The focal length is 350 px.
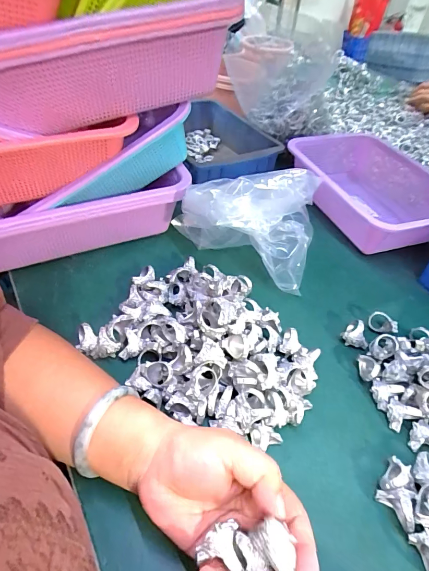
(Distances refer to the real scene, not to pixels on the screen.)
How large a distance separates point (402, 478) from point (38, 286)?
41.8cm

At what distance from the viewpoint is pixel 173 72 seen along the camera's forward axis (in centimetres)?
34.2

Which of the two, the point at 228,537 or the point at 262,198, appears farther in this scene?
the point at 262,198

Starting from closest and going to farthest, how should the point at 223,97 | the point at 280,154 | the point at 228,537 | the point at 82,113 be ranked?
the point at 228,537 → the point at 82,113 → the point at 280,154 → the point at 223,97

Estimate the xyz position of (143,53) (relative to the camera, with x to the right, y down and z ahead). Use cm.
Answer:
(-6.5, -21.3, 32.0)

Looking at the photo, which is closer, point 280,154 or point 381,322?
point 381,322

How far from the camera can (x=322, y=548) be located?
0.863 feet

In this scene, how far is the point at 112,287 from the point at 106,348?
0.327 ft

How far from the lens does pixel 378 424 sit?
33.6 centimetres

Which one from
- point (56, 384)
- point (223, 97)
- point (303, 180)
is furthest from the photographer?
point (223, 97)

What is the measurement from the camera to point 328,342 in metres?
0.40

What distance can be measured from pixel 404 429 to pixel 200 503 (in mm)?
217

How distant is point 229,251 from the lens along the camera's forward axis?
19.73 inches

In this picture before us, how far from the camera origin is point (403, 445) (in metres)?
0.32

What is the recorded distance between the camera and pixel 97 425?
24.7 centimetres

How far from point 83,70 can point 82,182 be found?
4.58 inches

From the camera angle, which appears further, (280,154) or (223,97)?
(223,97)

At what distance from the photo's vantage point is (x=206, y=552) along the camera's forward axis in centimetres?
21.5

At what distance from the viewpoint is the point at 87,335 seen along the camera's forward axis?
1.165 feet

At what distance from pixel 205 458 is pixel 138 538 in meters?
0.11

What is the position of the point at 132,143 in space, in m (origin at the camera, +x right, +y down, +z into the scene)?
(-0.090, -0.155, 0.380)

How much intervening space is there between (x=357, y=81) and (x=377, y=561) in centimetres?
123.7

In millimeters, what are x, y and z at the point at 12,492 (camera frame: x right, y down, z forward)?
(-95, 98, 164)
